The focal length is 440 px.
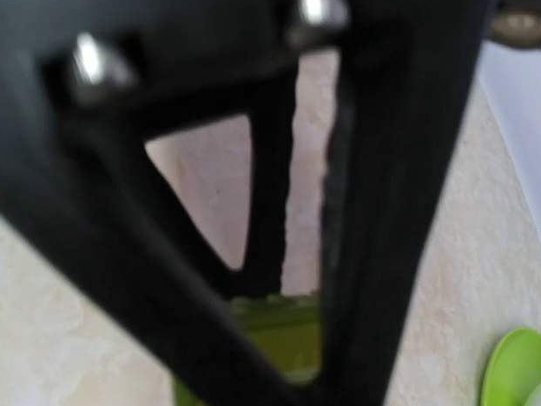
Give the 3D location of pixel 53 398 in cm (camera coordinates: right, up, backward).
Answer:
(-9.7, -8.8, -17.7)

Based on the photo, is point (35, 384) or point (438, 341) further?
point (438, 341)

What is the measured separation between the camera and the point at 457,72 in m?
0.05

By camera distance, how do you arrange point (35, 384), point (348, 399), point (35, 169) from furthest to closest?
point (35, 384)
point (348, 399)
point (35, 169)

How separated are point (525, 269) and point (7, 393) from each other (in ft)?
1.49

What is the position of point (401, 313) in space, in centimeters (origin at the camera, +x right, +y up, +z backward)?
(1.9, -1.6, -6.0)

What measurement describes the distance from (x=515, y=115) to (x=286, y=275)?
1.367ft

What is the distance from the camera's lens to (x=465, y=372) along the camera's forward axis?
319 mm

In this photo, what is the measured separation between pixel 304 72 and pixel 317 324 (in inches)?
11.09

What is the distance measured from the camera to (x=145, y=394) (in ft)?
0.65

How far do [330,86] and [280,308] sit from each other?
29.0 centimetres

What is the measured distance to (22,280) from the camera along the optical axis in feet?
0.61

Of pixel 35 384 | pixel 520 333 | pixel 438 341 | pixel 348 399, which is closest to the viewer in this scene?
pixel 348 399

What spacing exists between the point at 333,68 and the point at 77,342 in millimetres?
281

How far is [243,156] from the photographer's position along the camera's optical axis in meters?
0.28

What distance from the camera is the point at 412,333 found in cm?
30.2

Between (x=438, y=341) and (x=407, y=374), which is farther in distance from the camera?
(x=438, y=341)

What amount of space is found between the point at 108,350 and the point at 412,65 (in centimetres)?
19.7

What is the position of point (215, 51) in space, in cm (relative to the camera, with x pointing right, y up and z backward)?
(-0.6, 1.6, -4.5)

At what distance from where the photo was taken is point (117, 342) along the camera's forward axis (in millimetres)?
201

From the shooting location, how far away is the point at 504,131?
523 millimetres

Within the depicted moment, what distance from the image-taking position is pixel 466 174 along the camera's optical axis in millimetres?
412
